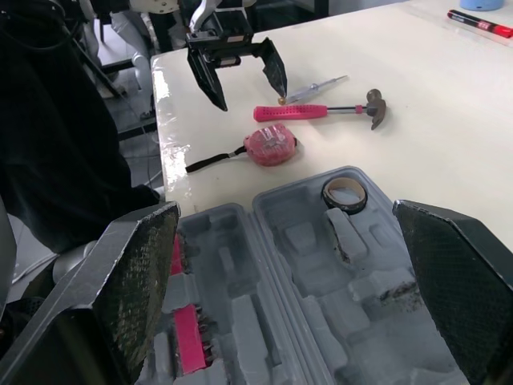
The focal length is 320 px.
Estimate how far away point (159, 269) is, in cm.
8.2
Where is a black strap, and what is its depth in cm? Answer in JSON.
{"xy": [196, 166], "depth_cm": 38.2}
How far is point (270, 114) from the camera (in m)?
0.43
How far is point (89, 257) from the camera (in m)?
0.06
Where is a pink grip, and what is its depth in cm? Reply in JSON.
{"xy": [307, 111], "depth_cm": 42.7}
